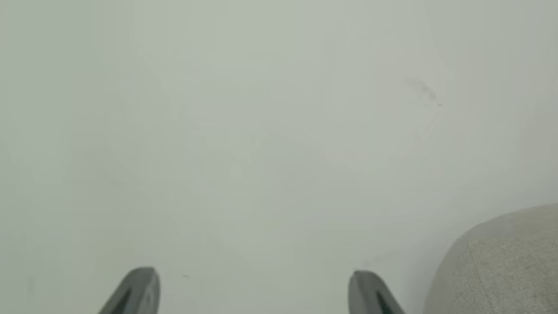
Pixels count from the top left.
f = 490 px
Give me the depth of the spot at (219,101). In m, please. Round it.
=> About 0.62 metres.
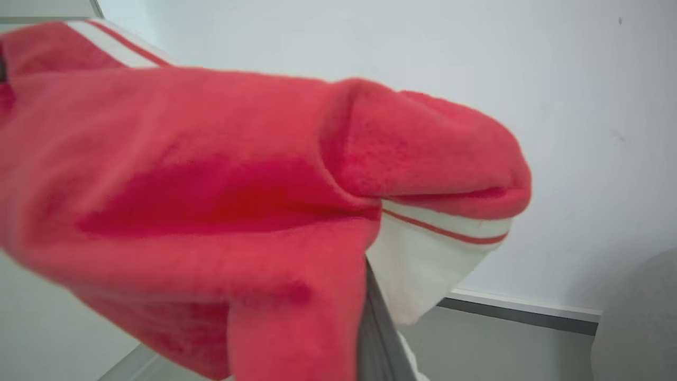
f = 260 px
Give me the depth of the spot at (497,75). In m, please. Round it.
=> About 0.41 metres.
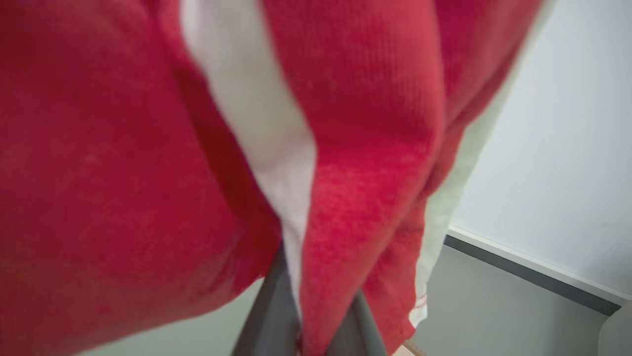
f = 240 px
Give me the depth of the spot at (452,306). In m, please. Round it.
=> About 0.52 metres.
